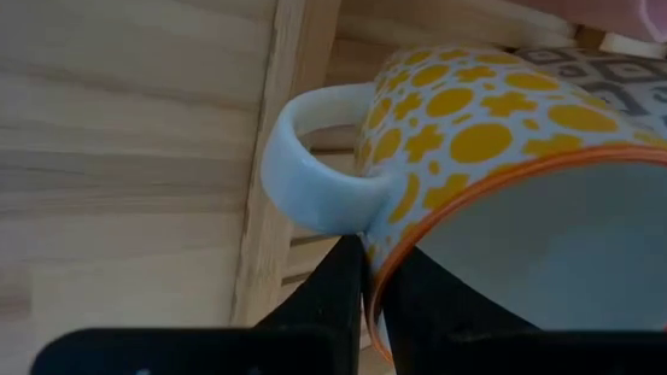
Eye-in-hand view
Operator: Camera-to-spot at pixel [540, 99] range in cm?
Robot: 8.4 cm
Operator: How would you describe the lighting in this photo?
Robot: Rather dim, with dark shadows
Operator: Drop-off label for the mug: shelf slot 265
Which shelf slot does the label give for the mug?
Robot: The label says shelf slot 265.
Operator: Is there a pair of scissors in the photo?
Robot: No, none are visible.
Operator: What's the distance to the handle at [312, 170] from the camera position in cm?
Robot: 8.9 cm
Operator: how far is it the handle at [312, 170] to the spot at pixel [54, 194]
Give it in cm.
Robot: 10.4 cm
Operator: Let me know the depth of the spot at pixel [356, 223]. Give it in cm.
Robot: 9.3 cm
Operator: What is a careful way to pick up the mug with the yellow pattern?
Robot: Grip it gently but firmly by its handle or rim so it doesn't slip or chip.
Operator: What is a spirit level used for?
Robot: It is used to check whether a surface is level or upright.
